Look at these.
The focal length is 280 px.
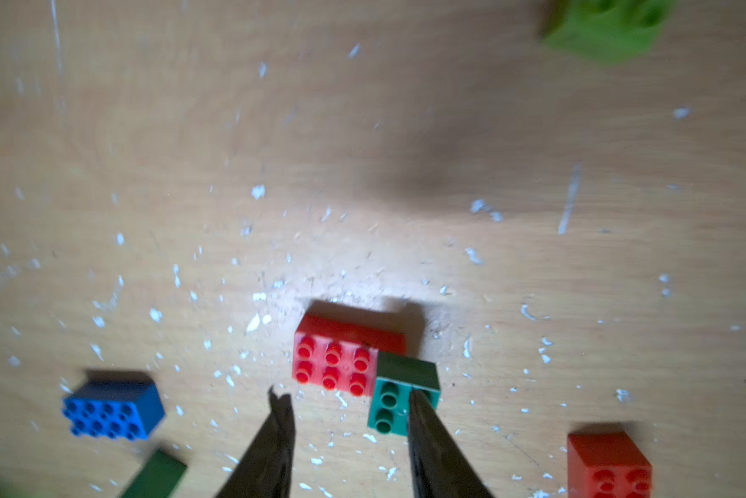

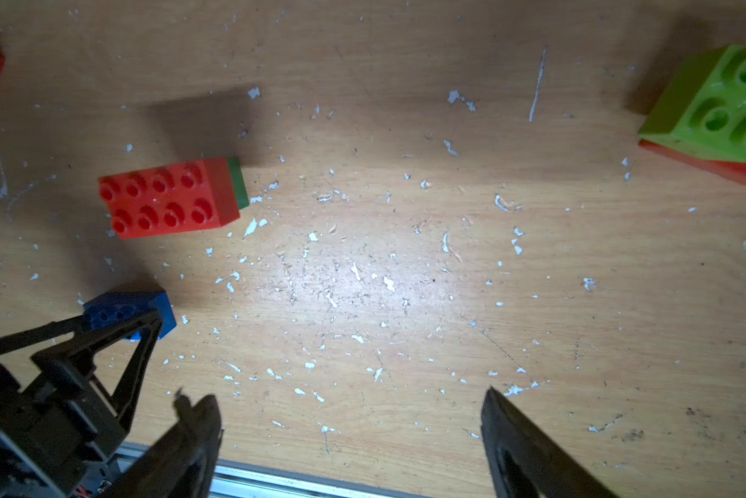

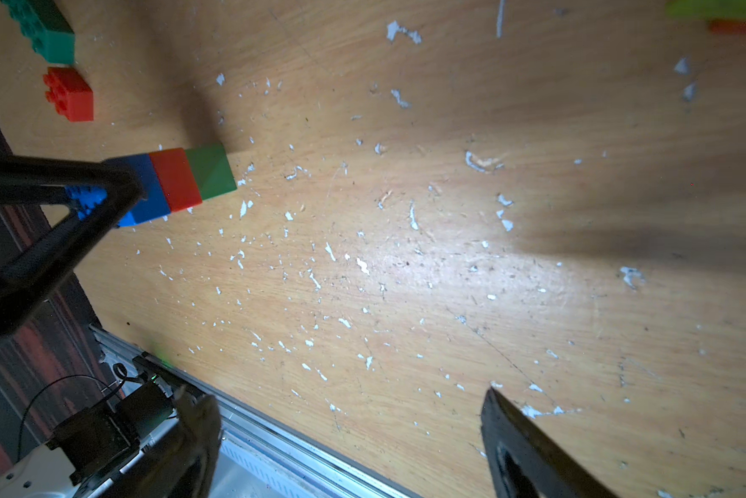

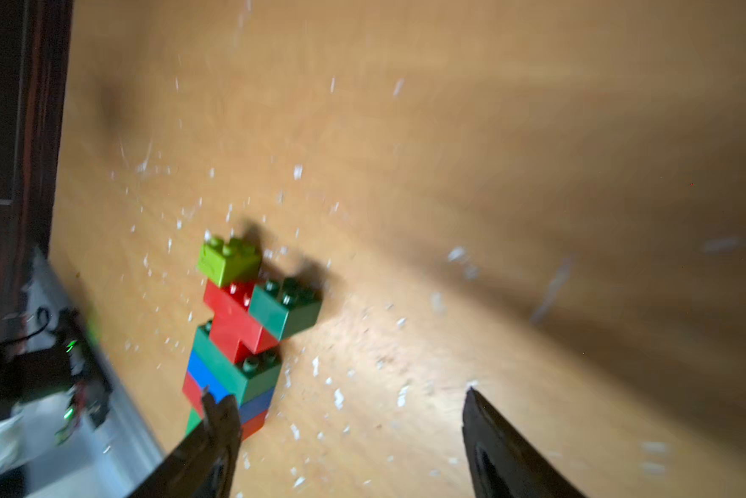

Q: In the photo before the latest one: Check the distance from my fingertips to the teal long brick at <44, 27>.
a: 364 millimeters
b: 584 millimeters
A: a
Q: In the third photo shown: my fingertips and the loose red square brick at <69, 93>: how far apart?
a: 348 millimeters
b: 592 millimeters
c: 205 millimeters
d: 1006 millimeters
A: a
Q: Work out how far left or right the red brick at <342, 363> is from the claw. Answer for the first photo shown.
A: left by 2 millimeters
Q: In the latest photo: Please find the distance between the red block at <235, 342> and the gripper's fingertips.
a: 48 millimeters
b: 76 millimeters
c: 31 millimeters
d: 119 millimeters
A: d
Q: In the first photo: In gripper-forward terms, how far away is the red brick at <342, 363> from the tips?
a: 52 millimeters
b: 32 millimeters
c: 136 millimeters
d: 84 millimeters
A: a
